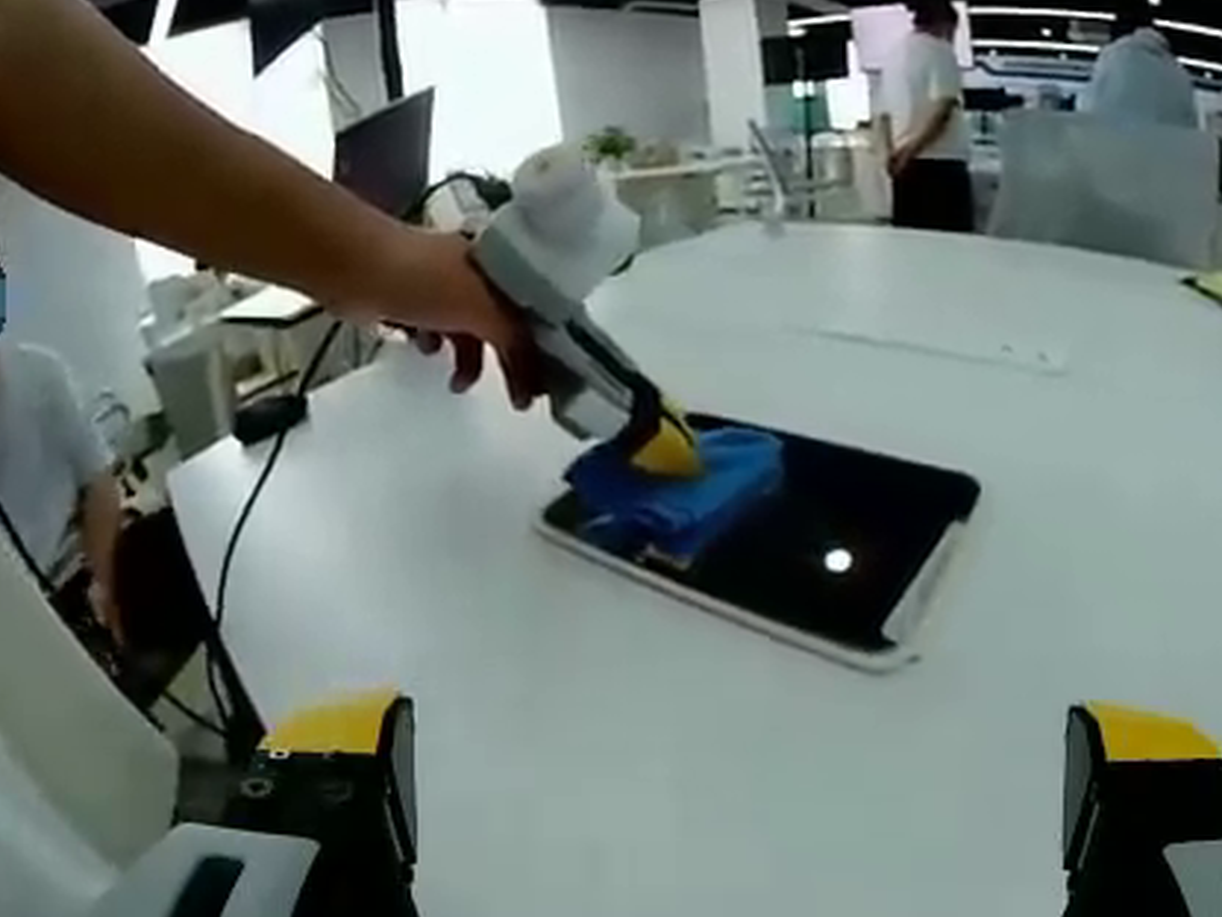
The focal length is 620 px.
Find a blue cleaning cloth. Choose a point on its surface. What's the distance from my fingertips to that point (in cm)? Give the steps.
Where the fingertips would meet: pixel (758, 682), depth ≈ 12.8 cm
Blue cleaning cloth: pixel (638, 512), depth ≈ 34.8 cm
Ahead = object depth - fingertip depth = 34.8 - 12.8 = 22.0 cm
Right of the fingertips ≈ -5.0 cm
Down from the fingertips ≈ -0.9 cm
Straight-line distance = √(ahead² + right² + down²) = √(22.0² + (-5.0)² + (-0.9)²) = 22.6 cm
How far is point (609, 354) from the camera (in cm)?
35.4
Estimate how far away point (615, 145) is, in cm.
424.8
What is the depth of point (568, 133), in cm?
497.8
